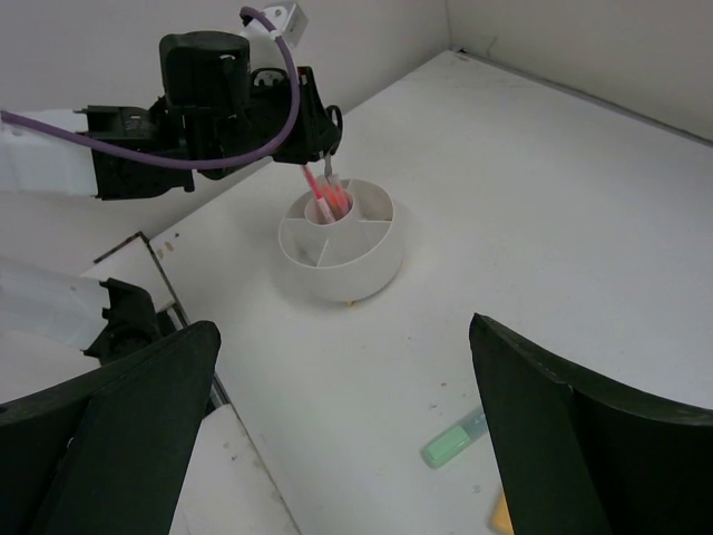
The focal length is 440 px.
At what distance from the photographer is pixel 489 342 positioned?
0.128 metres

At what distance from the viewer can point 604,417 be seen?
2.70 inches

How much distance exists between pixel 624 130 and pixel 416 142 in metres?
0.312

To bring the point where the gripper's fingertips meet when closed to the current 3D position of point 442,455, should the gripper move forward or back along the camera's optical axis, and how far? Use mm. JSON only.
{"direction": "forward", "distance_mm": 278}

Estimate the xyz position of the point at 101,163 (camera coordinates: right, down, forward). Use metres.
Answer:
(-0.211, -0.088, 0.358)

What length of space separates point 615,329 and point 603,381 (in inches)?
17.60

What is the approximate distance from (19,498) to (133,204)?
2.519ft

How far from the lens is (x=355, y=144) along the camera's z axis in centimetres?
78.3

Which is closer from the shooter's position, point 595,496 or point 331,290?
point 595,496

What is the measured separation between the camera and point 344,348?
539mm

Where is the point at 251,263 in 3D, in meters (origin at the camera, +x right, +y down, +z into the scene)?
(-0.163, -0.010, 0.668)

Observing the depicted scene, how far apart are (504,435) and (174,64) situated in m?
0.353

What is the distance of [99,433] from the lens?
0.269 feet

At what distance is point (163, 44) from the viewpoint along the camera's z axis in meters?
0.344

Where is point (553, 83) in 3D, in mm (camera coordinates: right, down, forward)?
(343, -330, 768)

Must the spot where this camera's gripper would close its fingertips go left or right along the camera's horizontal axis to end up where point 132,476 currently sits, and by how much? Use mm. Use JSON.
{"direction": "left", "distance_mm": 43}

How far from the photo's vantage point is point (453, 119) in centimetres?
75.6

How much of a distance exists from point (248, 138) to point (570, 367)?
0.373 meters

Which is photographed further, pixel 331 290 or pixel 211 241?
pixel 211 241

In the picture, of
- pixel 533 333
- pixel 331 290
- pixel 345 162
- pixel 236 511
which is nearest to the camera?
pixel 236 511

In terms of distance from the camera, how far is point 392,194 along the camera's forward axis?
682 millimetres

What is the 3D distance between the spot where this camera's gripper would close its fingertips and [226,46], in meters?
0.298

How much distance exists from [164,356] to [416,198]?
58.5 centimetres

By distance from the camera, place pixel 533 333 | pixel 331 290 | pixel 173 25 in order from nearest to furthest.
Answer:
pixel 533 333 → pixel 331 290 → pixel 173 25

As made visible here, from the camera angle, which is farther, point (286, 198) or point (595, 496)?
point (286, 198)

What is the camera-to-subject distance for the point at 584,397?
0.258 feet

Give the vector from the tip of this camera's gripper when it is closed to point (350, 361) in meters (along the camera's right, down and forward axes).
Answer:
(-0.005, 0.090, 0.378)
